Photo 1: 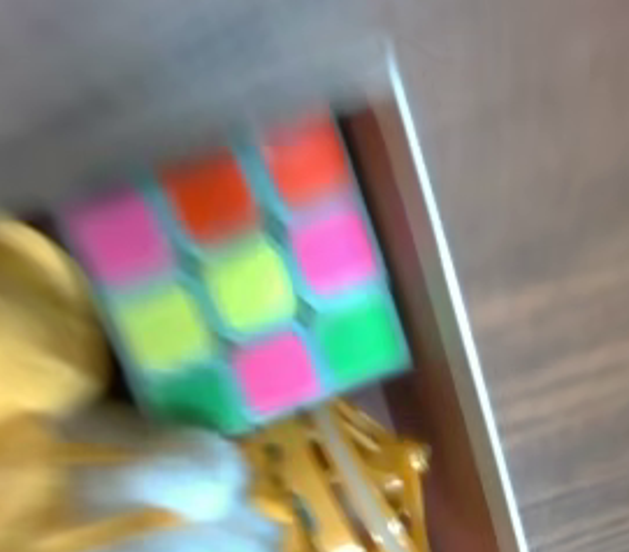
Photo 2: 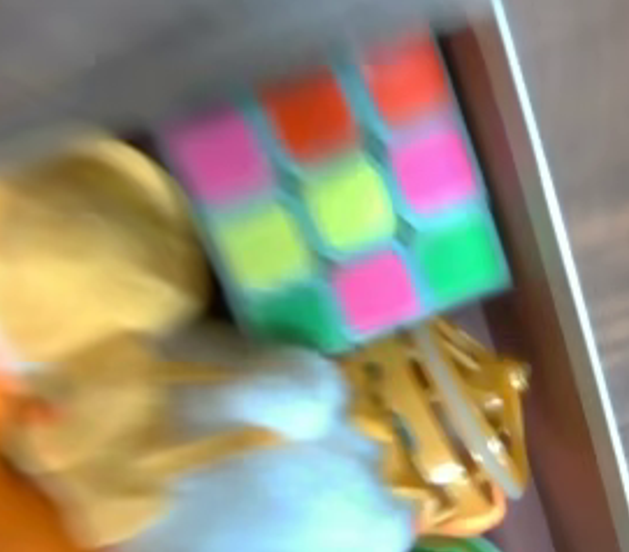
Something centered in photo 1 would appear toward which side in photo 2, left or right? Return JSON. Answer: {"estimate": "right"}
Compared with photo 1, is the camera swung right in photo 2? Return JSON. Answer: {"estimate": "no"}
